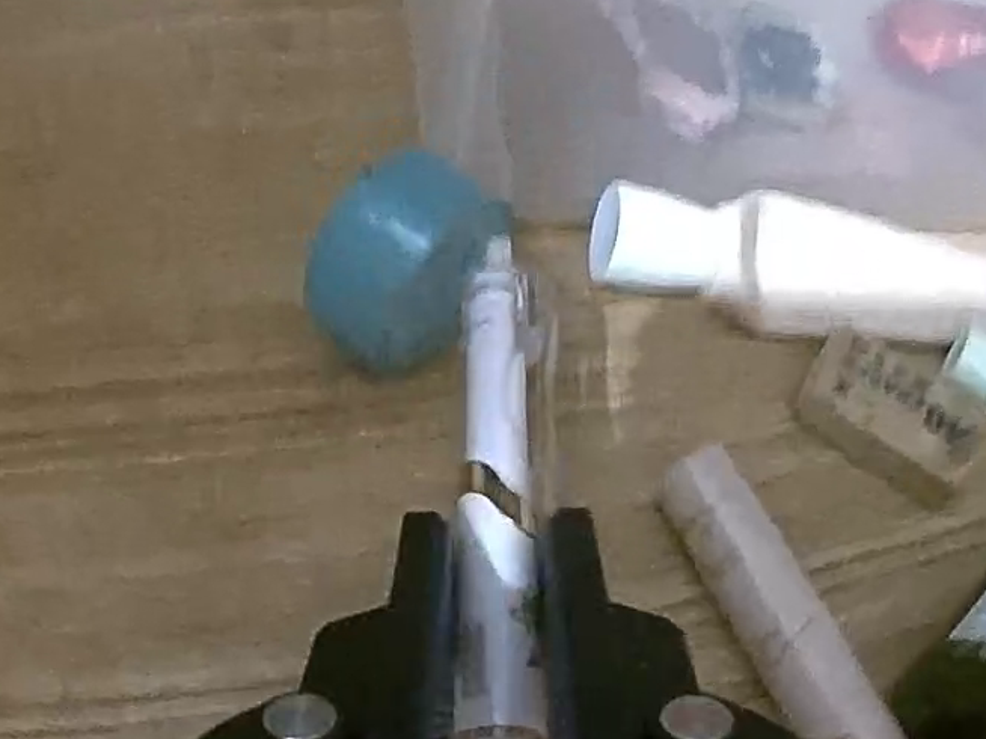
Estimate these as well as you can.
**If this photo were printed on thin paper and viewed from the printed side, on which side would the cream tube be: left or right?
A: right
B: left**
A

**Turned a quarter turn counterclockwise, would the cream tube sit above the teal tape roll in the picture?
A: no
B: yes**
B

